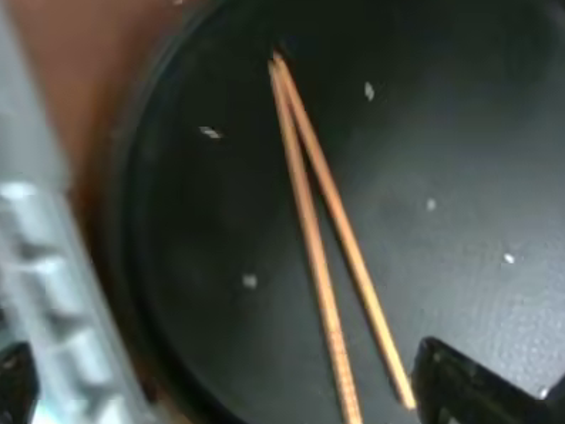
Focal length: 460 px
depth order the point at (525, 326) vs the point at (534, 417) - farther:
The point at (525, 326)
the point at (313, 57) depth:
29 cm
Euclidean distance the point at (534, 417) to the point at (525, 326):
29 cm
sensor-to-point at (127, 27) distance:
28 cm
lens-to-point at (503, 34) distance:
31 cm
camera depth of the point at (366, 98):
30 cm
